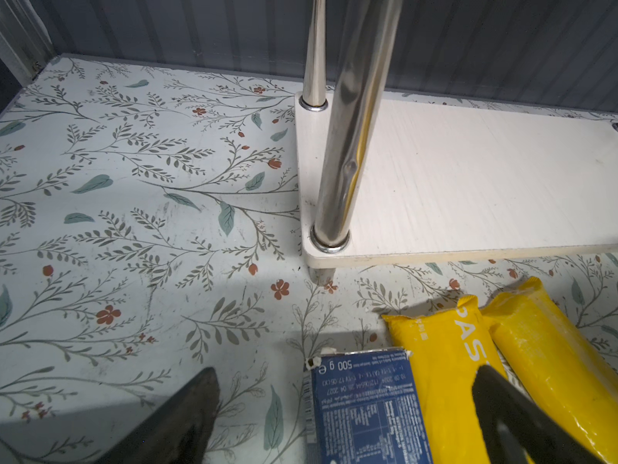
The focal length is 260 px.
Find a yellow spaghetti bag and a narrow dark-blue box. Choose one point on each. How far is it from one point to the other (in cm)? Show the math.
Yellow spaghetti bag: pixel (578, 390), depth ≈ 19.9 cm
Narrow dark-blue box: pixel (364, 426), depth ≈ 16.1 cm
Gap across the image ≈ 16.8 cm
Depth gap = 19.9 − 16.1 = 3.8 cm
Distance = √(gap across the image² + depth gap²) = √(16.8² + 3.8²) = 17.2 cm
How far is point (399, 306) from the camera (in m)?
0.244
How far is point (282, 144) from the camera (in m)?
0.331
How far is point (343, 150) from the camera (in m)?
0.125
